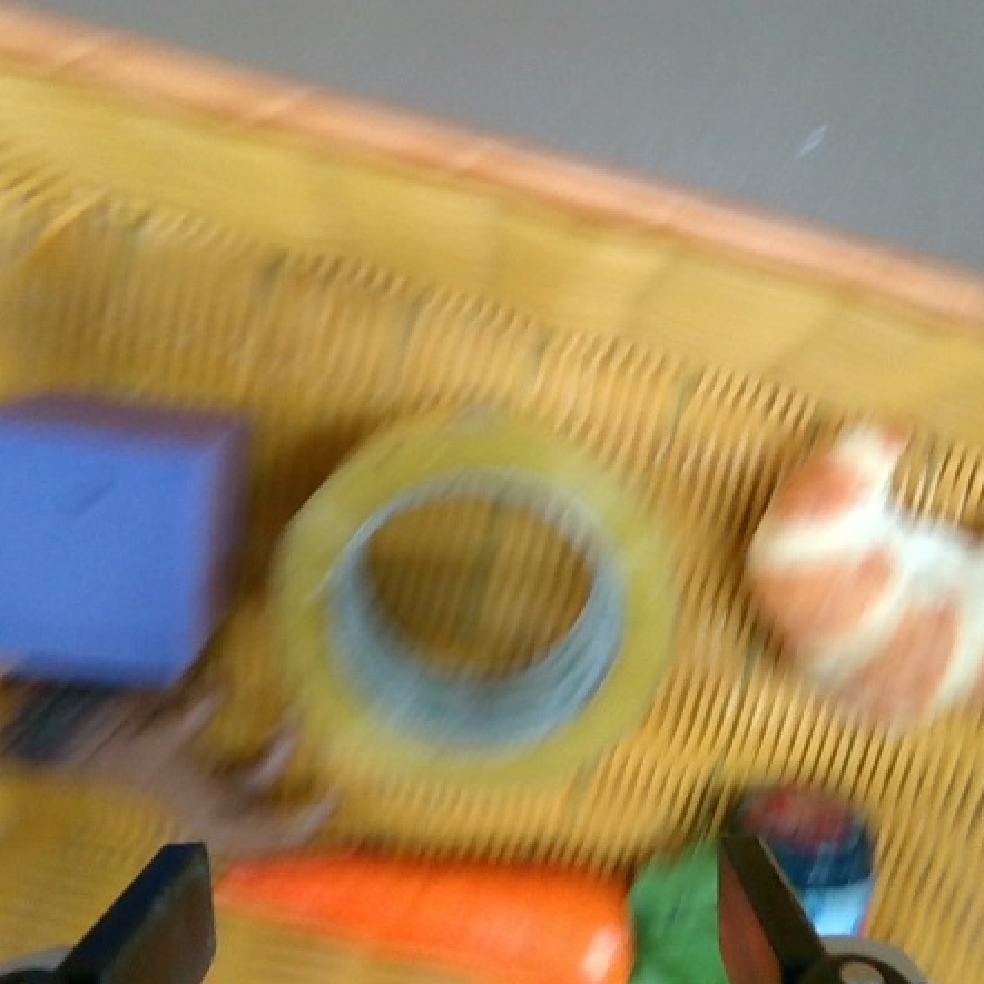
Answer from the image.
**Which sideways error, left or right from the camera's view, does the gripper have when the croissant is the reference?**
left

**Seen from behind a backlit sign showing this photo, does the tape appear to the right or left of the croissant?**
right

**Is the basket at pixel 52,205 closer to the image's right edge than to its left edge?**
no

